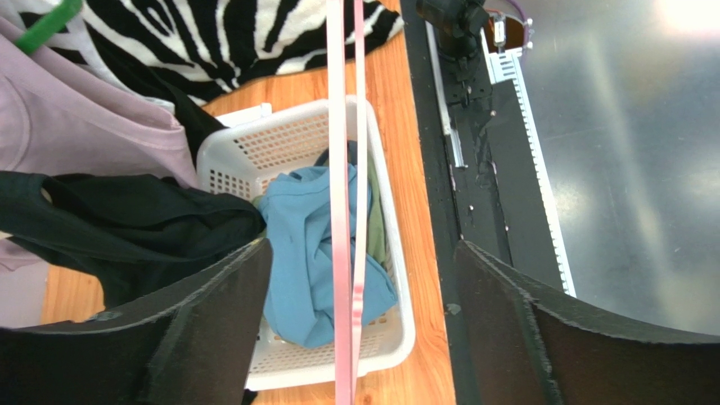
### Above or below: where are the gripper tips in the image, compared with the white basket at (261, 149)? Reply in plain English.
In the image, the gripper tips are below the white basket at (261, 149).

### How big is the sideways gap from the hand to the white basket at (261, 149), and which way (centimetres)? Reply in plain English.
For the white basket: 16.0 cm left.

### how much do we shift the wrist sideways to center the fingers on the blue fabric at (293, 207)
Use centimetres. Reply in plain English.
Probably 8.1 cm left.

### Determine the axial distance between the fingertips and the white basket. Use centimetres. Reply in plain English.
33.9 cm in the pointing direction.

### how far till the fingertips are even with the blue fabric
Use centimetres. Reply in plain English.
18.2 cm.

